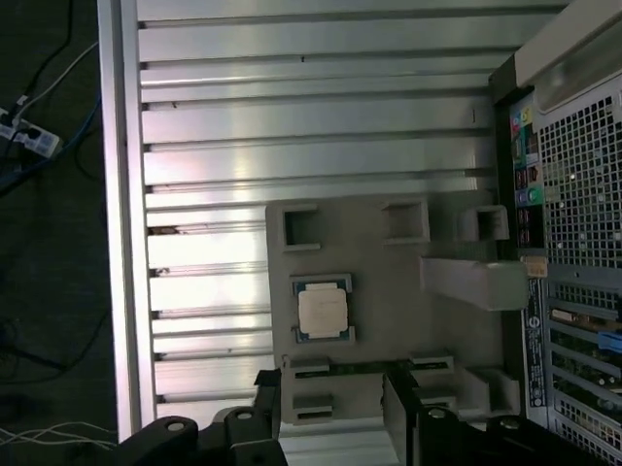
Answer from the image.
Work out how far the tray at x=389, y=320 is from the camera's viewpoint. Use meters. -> 0.360
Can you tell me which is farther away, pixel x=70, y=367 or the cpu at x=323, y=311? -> pixel x=70, y=367
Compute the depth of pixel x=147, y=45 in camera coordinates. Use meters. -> 0.365
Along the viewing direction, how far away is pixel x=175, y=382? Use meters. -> 0.361
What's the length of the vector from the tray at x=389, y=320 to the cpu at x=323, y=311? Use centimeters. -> 6.6
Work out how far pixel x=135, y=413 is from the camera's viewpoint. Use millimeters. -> 357
